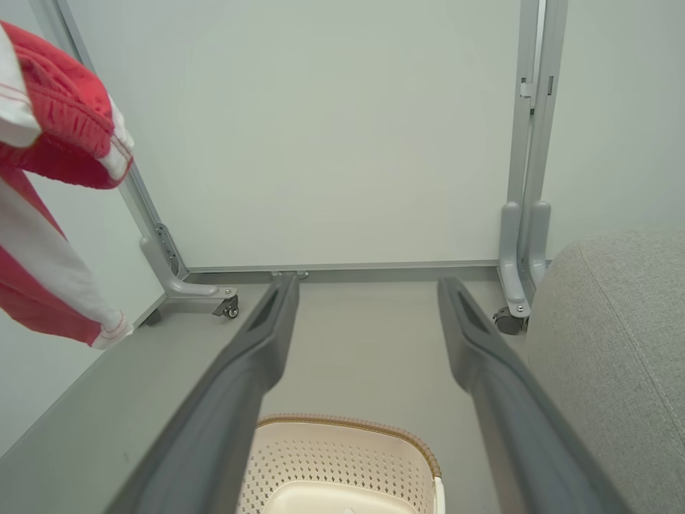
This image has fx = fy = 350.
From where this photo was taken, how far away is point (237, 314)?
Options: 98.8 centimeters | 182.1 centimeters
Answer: 98.8 centimeters
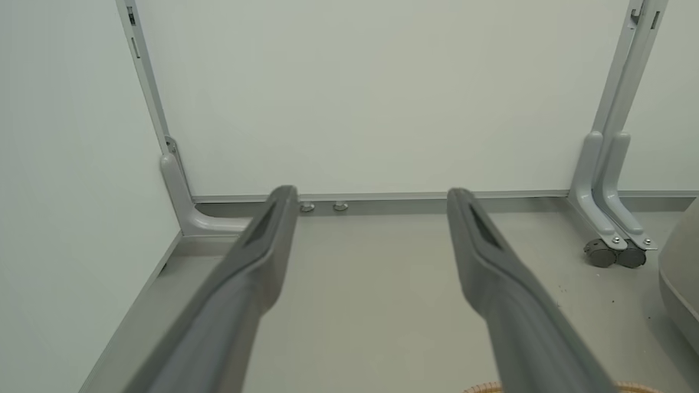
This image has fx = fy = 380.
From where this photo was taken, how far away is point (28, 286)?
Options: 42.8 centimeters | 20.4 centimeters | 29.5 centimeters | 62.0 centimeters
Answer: 42.8 centimeters
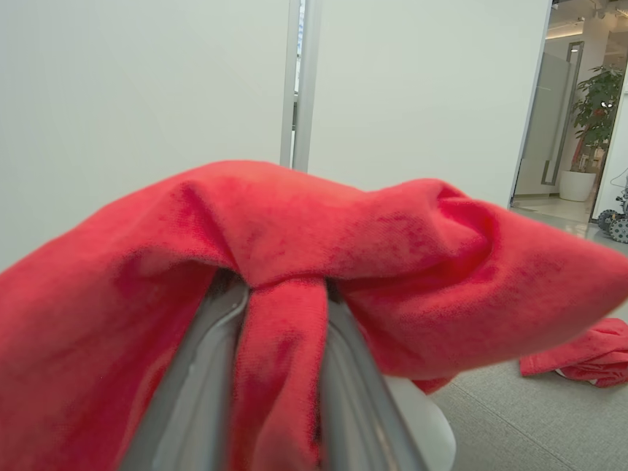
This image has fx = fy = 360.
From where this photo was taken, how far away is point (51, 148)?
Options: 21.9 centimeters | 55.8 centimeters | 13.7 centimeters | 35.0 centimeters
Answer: 55.8 centimeters
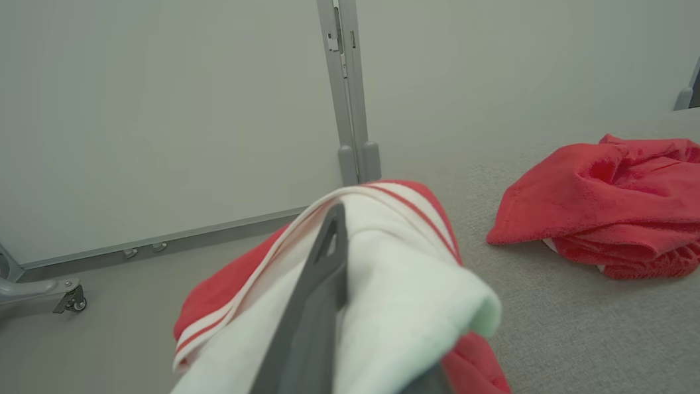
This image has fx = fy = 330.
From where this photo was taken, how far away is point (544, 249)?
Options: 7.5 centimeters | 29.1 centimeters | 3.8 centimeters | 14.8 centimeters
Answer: 29.1 centimeters
